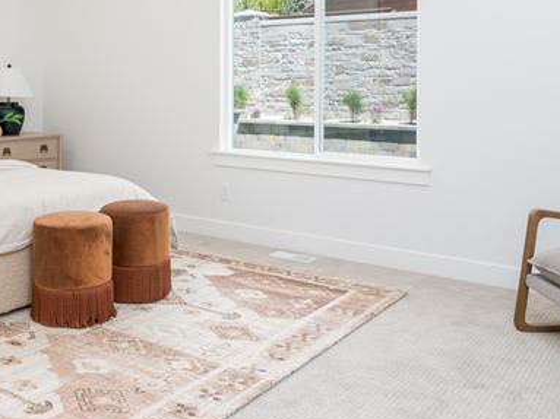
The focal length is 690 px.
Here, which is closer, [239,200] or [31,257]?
[31,257]

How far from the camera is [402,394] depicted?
2.74 metres

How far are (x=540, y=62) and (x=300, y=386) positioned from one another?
223cm

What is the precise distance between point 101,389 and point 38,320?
76 centimetres

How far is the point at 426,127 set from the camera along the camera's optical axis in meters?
4.21

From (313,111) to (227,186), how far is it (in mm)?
835

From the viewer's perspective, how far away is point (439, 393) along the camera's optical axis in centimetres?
277

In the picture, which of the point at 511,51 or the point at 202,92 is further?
the point at 202,92

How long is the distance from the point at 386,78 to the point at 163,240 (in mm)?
1832

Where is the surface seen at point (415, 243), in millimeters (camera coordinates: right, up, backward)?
(775, -168, -4366)

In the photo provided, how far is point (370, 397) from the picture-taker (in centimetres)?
270

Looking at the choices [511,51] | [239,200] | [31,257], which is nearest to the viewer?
[31,257]

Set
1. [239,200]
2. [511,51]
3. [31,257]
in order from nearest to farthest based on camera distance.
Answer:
1. [31,257]
2. [511,51]
3. [239,200]

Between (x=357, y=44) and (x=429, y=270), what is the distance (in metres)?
1.46

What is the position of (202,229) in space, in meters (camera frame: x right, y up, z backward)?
(-0.59, -0.13, -5.16)

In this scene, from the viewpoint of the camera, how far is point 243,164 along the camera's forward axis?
4.91m

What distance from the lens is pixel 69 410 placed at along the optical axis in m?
2.39

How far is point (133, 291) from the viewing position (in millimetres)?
3461

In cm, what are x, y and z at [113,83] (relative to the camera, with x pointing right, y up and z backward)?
(-136, 102, -540)

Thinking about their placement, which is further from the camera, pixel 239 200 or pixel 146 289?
pixel 239 200

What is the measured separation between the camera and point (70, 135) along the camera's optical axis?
570cm

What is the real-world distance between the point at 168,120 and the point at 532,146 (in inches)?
99.6

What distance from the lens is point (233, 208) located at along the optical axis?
5.02m
